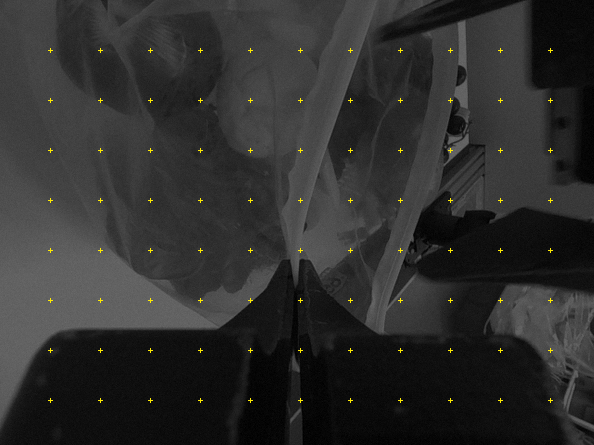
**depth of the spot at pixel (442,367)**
The camera sees the spot at pixel (442,367) at a depth of 34 mm.

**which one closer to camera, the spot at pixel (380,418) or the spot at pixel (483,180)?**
Measured from the camera, the closer of the spot at pixel (380,418) and the spot at pixel (483,180) is the spot at pixel (380,418).

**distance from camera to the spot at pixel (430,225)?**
The z-distance from the camera to the spot at pixel (430,225) is 691 mm.

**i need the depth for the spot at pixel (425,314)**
Along the camera's viewing axis, the spot at pixel (425,314) is 788 mm out.

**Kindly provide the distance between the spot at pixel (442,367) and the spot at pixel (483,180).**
The direct distance between the spot at pixel (442,367) and the spot at pixel (483,180) works out to 949 mm.

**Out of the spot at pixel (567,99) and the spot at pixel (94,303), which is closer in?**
In the comparison between the spot at pixel (567,99) and the spot at pixel (94,303), the closer to the camera is the spot at pixel (567,99).

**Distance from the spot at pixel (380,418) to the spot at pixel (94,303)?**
Between the spot at pixel (94,303) and the spot at pixel (380,418), the distance is 334 mm.

